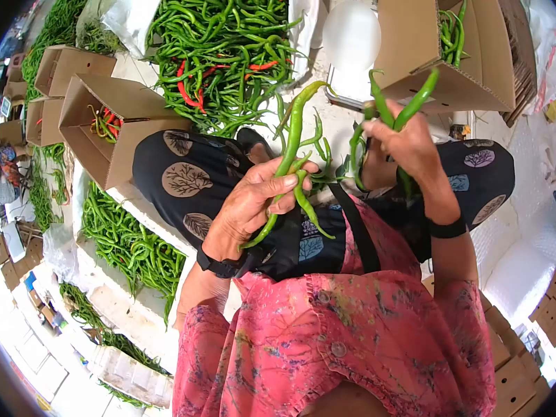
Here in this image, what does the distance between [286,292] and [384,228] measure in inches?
9.15

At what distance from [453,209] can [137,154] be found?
436 mm

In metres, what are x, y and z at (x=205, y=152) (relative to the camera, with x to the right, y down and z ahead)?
(-0.107, -0.081, 0.297)

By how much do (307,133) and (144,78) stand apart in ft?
2.30

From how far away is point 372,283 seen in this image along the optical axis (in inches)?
9.17

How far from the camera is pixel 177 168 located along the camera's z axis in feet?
0.84

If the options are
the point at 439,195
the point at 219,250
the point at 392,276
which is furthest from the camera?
the point at 219,250

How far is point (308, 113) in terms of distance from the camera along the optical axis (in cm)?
59.5

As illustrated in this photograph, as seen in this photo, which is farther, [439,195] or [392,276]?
[392,276]

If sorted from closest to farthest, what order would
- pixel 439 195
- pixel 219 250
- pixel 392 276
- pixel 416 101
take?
pixel 416 101 < pixel 439 195 < pixel 392 276 < pixel 219 250

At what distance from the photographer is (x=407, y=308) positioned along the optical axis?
192 millimetres

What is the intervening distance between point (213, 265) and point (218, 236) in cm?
4.5

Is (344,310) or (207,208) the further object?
(207,208)

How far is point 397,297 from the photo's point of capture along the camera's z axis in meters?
0.21

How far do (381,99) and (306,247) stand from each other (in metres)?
0.24

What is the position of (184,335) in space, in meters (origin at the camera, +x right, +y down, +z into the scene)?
(-0.131, 0.178, 0.239)

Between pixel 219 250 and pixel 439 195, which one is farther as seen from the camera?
pixel 219 250

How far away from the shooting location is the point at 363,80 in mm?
454

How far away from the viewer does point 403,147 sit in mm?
213

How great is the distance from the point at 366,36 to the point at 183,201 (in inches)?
23.00

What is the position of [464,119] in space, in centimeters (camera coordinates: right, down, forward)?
(68.0, -31.6, 50.5)

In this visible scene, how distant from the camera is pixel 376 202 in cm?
37.8

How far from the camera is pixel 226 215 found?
28.2 centimetres
